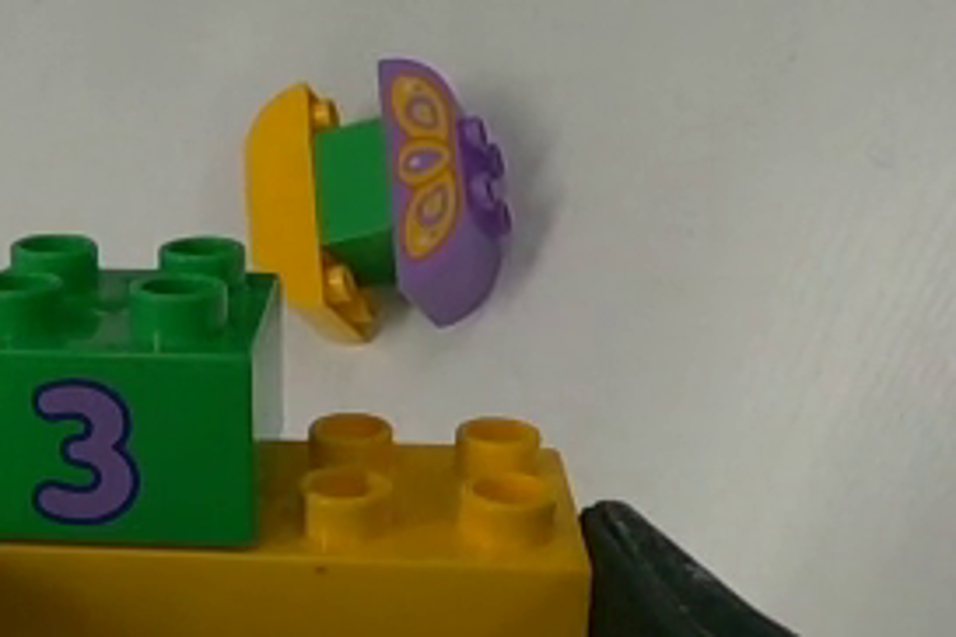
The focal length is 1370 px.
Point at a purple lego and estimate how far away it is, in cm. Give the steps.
Position in the image: (442, 162)
Opposite edges: (438, 77), (459, 317)
Apparent size = sqrt((459 - 438)**2 + (317 - 77)**2) = 241 px
Real size ~ 6.0 cm
Distance = focal length * real size / apparent size = 1370 * 6.0 / 241 = 34.1 cm
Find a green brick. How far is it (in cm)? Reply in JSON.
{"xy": [61, 341], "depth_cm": 12.6}
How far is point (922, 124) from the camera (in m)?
0.322
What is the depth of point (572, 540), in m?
0.131
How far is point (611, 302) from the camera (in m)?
0.339
